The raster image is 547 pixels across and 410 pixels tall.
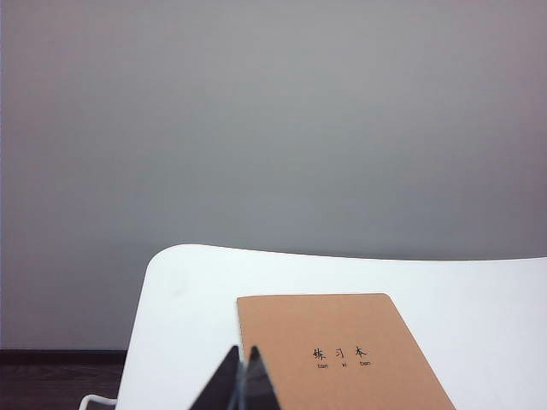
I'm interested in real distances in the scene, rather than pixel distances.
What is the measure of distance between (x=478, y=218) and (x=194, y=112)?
0.72 metres

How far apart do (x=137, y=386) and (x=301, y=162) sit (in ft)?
1.94

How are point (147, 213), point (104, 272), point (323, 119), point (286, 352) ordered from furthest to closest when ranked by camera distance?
point (104, 272) > point (147, 213) > point (323, 119) > point (286, 352)

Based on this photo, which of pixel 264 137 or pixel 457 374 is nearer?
pixel 457 374

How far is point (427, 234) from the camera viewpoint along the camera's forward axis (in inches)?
38.26

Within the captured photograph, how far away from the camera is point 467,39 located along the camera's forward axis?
74.8 centimetres

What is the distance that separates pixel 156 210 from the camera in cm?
85.4

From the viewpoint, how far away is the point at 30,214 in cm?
82.2

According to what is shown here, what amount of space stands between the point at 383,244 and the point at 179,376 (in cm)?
72.5

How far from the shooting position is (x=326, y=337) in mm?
394

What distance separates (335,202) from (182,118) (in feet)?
1.26

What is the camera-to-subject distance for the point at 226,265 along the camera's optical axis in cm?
47.4

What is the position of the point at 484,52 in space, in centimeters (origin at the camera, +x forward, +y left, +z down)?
(76.3, -39.8, -30.1)

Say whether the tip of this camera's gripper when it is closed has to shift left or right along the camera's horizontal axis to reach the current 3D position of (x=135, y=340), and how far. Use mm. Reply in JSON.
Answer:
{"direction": "left", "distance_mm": 125}

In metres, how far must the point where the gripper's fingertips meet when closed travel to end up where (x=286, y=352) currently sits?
0.29

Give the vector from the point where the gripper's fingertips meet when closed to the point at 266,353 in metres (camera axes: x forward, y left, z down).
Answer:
(0.272, 0.004, 0.101)

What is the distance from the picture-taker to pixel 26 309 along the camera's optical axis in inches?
37.91

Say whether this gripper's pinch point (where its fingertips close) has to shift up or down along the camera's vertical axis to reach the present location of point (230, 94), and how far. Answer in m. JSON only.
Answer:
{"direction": "up", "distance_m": 0.253}

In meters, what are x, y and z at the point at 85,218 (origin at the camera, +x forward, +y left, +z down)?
(0.843, 0.421, 0.026)

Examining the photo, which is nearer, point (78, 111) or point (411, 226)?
point (78, 111)

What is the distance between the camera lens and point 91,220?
0.85 meters

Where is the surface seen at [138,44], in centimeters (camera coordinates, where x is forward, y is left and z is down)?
(67.8, 24.8, -28.1)

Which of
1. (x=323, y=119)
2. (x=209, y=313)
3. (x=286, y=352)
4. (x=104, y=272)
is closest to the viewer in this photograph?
(x=286, y=352)

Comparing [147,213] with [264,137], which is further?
[147,213]

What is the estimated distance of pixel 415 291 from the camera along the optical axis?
0.48 metres

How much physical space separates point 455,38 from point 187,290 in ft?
2.23

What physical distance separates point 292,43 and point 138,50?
27.5cm
